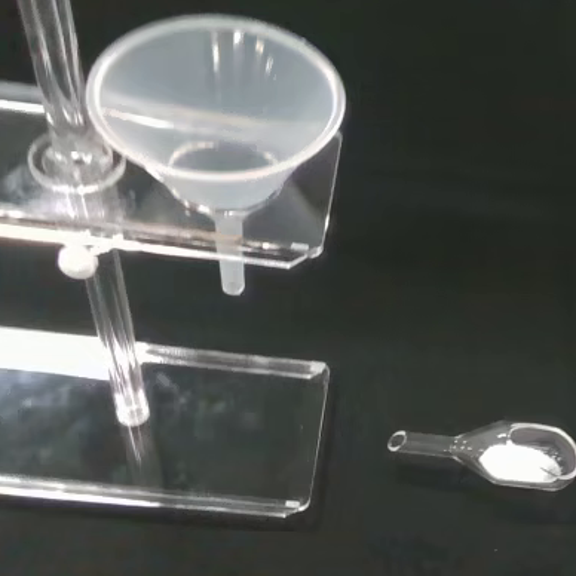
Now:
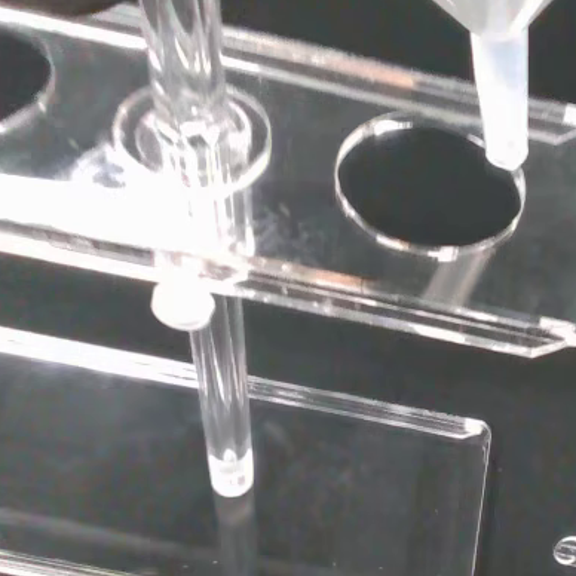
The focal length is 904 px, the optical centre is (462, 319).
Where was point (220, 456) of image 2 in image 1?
[121, 391]
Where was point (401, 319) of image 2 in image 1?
[207, 251]
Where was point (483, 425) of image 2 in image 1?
[324, 366]
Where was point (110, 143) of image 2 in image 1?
[26, 165]
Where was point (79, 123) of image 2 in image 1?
[6, 156]
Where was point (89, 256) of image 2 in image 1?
[16, 227]
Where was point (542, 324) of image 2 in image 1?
[292, 246]
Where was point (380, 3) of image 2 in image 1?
hidden
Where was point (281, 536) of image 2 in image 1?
[172, 450]
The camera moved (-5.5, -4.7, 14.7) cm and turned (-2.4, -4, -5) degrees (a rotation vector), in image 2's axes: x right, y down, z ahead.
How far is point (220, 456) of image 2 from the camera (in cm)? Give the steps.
Match in image 1: (121, 391)
Lens distortion: small
With the camera's turn undone = (121, 391) rotated by (2.4, 4, 5) degrees = (189, 325)
Disparity in y = 325 - 456 = -131 px
Pixels from centre = 325 - 319 = 6 px
Depth = (focal length * move down - pixels from centre * move ahead) / disparity = (904 * (-4.7) - 6 * 14.7) / (-131) = (-4248.8 - 88.2) / (-131) = -4337 / (-131) = 33.1 cm
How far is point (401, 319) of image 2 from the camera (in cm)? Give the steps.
Match in image 1: (207, 251)
Lens distortion: small
With the camera's turn undone = (207, 251) rotated by (2.4, 4, 5) degrees = (281, 195)
Disparity in y = 195 - 319 = -124 px
Pixels from centre = 195 - 319 = -124 px
Depth = (focal length * move down - pixels from centre * move ahead) / disparity = (904 * (-4.7) - (-124) * 14.7) / (-124) = (-4248.8 - (-1822.8)) / (-124) = -2426 / (-124) = 19.6 cm
